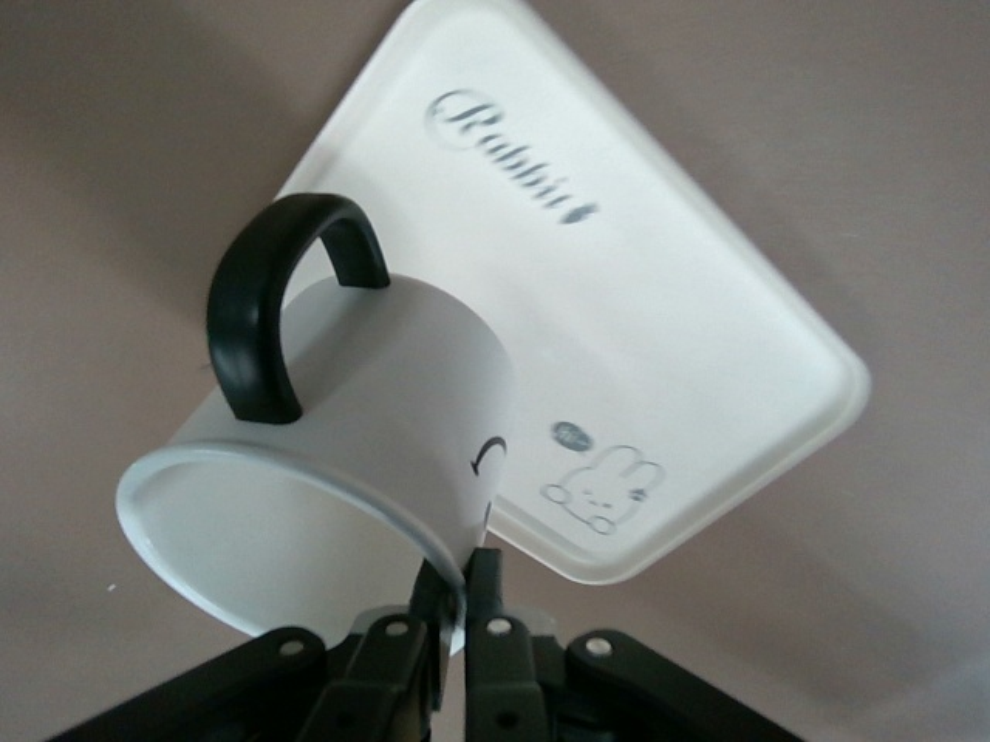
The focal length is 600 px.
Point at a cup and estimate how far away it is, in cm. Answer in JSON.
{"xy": [337, 464], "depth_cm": 12.1}
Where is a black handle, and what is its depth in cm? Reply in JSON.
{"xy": [256, 269], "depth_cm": 11.7}
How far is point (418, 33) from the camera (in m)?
0.241
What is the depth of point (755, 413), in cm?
33.7
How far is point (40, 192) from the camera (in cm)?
27.7
